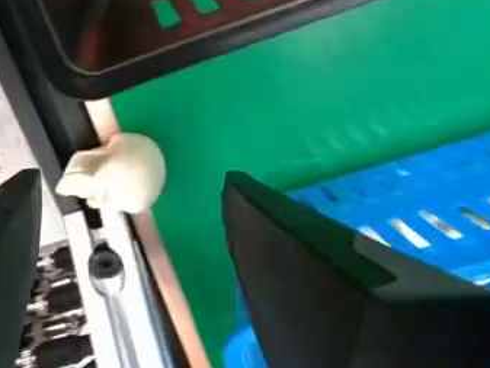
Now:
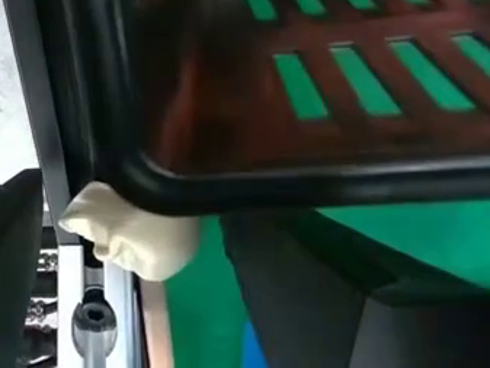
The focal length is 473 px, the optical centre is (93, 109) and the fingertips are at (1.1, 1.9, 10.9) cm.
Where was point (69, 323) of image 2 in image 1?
[86, 274]
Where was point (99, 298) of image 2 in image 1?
[105, 248]
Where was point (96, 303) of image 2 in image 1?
[103, 252]
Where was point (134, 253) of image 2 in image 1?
[118, 199]
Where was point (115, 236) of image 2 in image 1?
[97, 181]
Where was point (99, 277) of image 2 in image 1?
[102, 234]
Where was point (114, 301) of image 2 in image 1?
[117, 248]
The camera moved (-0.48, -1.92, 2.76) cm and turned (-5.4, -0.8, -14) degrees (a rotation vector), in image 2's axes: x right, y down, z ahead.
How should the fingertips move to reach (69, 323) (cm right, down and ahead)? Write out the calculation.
Same point in image 1: (86, 274)
Lens distortion: small
Corrected for the turn = (86, 274) rotated by (5.4, 0.8, 14) degrees = (59, 220)
Disparity in y = 220 - 323 = -103 px
Pixels from centre = 220 - 109 = 111 px
Depth = (focal length × move down - pixels from centre × move ahead) / disparity = (473 × (-1.92) - 111 × 2.76) / (-103) = (-908.16 - 306.36) / (-103) = -1214.52 / (-103) = 11.8 cm
Right of the camera = (x - centre x) × depth / focal length = (69 - 93) × 11.8 / 473 = -0.6 cm
Down from the camera = (y - centre y) × depth / focal length = (323 - 109) × 11.8 / 473 = 5.3 cm
From the fingertips = (right, down, depth) - fingertips = (-0.6, 5.3, 11.8) - (1.1, 1.9, 10.9) = (-1.7, 3.4, 0.9) cm
Between the fingers? no
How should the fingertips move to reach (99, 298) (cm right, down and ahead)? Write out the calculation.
Same point in image 1: (105, 248)
Lens distortion: small
Corrected for the turn = (105, 248) rotated by (5.4, 0.8, 14) degrees = (83, 201)
Disparity in y = 201 - 298 = -97 px
Pixels from centre = 201 - 109 = 92 px
Depth = (focal length × move down - pixels from centre × move ahead) / disparity = (473 × (-1.92) - 92 × 2.76) / (-97) = (-908.16 - 253.92) / (-97) = -1162.08 / (-97) = 12.0 cm
Right of the camera = (x - centre x) × depth / focal length = (99 - 93) × 12.0 / 473 = 0.2 cm
Down from the camera = (y - centre y) × depth / focal length = (298 - 109) × 12.0 / 473 = 4.8 cm
From the fingertips = (right, down, depth) - fingertips = (0.2, 4.8, 12.0) - (1.1, 1.9, 10.9) = (-0.9, 2.9, 1.1) cm
Between the fingers? no
